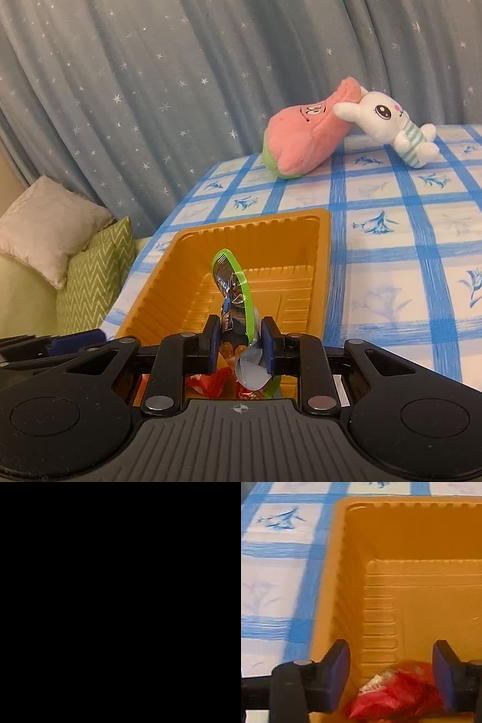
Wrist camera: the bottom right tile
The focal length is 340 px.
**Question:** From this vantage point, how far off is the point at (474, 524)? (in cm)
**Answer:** About 34.0 cm from the camera.

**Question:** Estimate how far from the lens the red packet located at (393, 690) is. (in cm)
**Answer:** It's about 23.6 cm away.

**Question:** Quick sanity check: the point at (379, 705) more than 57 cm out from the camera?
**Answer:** No

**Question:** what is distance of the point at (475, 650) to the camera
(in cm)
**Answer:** About 29.0 cm.

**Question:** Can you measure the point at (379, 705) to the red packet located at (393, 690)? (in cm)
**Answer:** 1.5 cm

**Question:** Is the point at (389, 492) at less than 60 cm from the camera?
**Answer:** Yes

